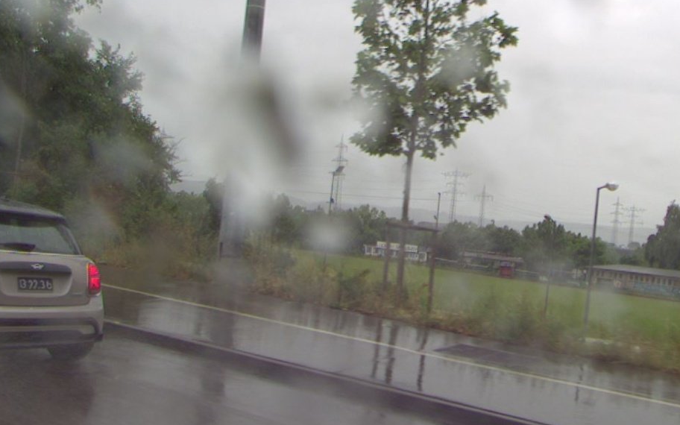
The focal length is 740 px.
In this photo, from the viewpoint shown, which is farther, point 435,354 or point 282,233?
point 282,233

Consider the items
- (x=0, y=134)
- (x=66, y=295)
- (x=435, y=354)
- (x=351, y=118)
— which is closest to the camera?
(x=66, y=295)

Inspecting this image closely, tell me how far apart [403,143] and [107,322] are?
8.41 meters

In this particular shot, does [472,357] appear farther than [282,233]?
No

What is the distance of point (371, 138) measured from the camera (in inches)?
530

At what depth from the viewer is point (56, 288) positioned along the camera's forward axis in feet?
20.4

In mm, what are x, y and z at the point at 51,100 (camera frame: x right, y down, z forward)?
(-8807, -3307, 23931)

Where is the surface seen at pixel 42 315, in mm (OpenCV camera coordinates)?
(-2354, 794, 6130)

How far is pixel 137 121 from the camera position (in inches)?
1054

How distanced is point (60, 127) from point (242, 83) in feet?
31.5

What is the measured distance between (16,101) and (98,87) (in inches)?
94.2

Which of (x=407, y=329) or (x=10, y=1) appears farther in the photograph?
(x=10, y=1)

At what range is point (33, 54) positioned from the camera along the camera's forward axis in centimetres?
2540

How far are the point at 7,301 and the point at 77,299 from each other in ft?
1.93

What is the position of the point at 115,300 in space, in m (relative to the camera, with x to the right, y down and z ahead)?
(-1.90, 0.73, 6.52)

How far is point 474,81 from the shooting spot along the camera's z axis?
39.3 ft

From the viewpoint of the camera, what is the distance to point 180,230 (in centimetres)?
1810

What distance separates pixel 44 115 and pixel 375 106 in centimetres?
1430

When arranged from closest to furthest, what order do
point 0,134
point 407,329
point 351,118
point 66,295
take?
point 66,295 → point 407,329 → point 351,118 → point 0,134

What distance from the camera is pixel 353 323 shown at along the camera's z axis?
42.2 ft

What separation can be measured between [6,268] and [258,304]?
8.21 metres

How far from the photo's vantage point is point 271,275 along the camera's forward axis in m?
14.5

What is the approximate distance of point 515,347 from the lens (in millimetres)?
10611
